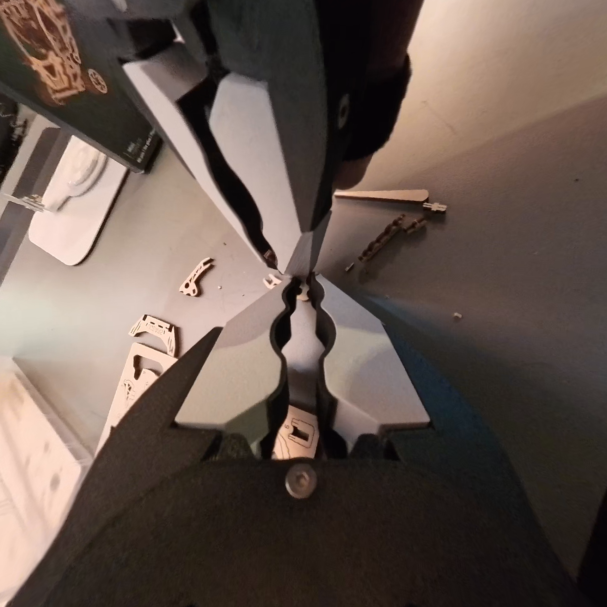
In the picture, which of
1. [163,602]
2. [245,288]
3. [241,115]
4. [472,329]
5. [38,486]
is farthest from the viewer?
[38,486]

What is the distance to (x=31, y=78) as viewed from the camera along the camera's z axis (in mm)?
184

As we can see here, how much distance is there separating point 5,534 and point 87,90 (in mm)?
299

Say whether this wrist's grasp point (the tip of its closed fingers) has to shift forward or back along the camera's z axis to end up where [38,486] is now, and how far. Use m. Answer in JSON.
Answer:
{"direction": "forward", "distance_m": 0.052}

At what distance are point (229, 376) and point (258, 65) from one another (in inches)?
2.84

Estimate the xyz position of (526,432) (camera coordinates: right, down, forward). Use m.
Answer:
(0.089, 0.051, 0.101)

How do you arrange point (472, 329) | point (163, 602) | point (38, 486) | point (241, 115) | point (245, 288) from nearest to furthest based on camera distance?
point (163, 602) < point (241, 115) < point (472, 329) < point (245, 288) < point (38, 486)

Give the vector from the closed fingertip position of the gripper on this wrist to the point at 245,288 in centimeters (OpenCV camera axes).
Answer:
(-4.0, 0.5, 2.3)

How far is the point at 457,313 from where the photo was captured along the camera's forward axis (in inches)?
4.69

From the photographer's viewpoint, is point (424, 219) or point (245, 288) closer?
point (424, 219)

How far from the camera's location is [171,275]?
20.8 centimetres

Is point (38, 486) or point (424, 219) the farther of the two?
point (38, 486)

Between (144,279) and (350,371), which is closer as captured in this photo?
(350,371)

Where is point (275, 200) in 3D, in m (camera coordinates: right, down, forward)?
(-0.009, -0.032, 0.078)

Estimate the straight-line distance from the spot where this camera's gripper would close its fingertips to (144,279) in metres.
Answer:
0.16

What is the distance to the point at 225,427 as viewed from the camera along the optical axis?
0.204ft

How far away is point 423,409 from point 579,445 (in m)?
0.08

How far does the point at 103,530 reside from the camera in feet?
0.14

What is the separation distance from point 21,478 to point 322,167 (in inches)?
13.08

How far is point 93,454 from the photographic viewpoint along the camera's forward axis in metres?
0.20

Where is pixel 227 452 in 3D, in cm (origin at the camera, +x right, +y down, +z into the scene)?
(-1.7, 3.3, 5.7)

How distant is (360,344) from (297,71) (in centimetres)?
7.1

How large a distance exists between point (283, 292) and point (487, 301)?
93 millimetres

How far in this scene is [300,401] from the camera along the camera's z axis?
14.2 centimetres

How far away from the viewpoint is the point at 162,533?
4.3 cm

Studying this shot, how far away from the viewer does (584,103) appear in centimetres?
11.6

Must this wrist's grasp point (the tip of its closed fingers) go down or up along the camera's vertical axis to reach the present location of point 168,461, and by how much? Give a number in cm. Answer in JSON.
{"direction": "down", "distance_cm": 5.0}
